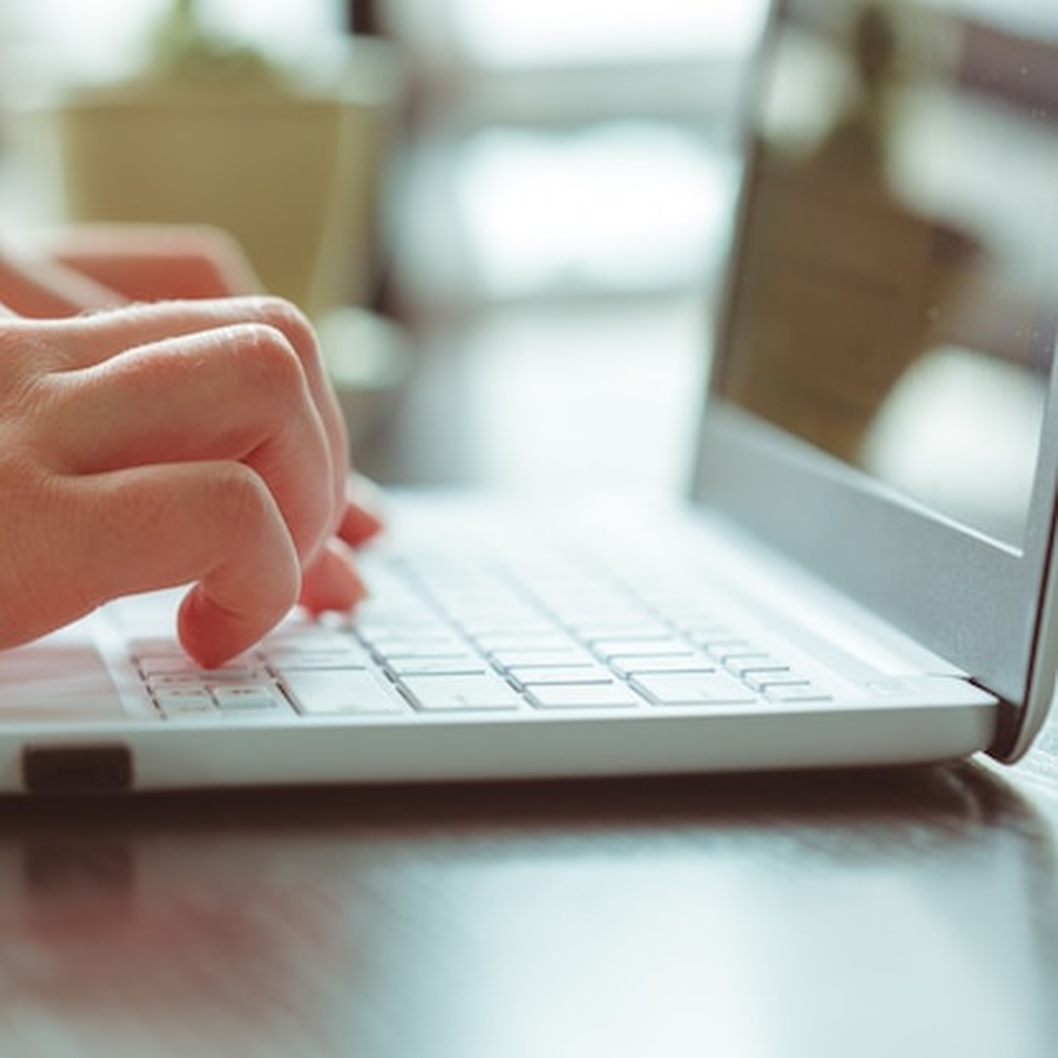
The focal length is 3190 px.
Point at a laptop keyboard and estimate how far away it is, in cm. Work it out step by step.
Location: (485, 653)
Opposite edges: (135, 663), (805, 663)
Span in the image = 805 - 135 = 670 px
True span: about 10.4 cm
Depth = focal length * true span / span in the image = 3190 * 10.4 / 670 = 49.5 cm
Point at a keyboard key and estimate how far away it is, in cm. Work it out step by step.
Location: (693, 688)
Opposite edges: (635, 683), (757, 698)
Span in the image = sqrt((757 - 635)^2 + (698 - 683)^2) = 123 px
True span: about 1.8 cm
Depth = focal length * true span / span in the image = 3190 * 1.8 / 123 = 46.7 cm
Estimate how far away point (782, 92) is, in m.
0.65
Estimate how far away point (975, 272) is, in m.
0.52
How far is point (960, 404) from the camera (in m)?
0.51
